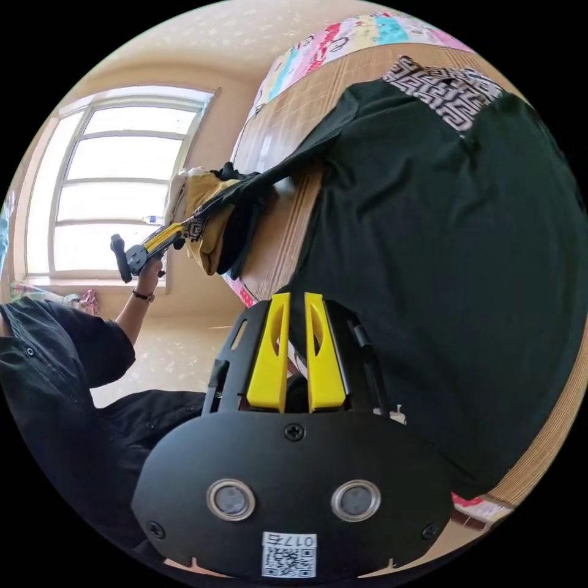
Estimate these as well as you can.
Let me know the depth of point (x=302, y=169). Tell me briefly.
About 30.3 cm from the camera.
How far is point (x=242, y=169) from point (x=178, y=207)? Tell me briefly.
Approximately 31.8 cm.
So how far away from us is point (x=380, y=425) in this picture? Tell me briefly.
Roughly 4.3 cm.
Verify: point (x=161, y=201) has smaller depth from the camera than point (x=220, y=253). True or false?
false
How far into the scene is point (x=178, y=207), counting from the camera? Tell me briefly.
Looks like 50.3 cm.
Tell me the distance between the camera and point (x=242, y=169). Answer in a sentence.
Point (x=242, y=169) sits about 60.0 cm away.
